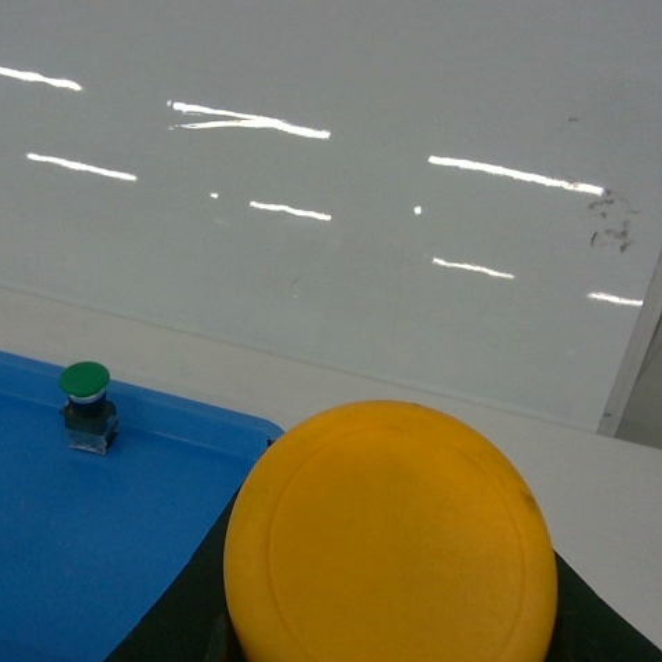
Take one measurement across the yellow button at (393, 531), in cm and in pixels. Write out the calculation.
True span ≈ 4.0 cm
Edge pixels: (228, 531), (548, 531)
Apparent span = 548 - 228 = 320 px
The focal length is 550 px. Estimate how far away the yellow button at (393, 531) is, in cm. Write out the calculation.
Depth = focal length · true span / apparent span = 550 · 4.0 / 320 = 6.9 cm
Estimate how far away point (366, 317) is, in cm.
60.6
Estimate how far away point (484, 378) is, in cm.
60.5
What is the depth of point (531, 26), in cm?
51.6
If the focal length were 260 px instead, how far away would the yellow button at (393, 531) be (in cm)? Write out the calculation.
Depth = focal length · true span / apparent span = 260 · 4.0 / 320 = 3.2 cm
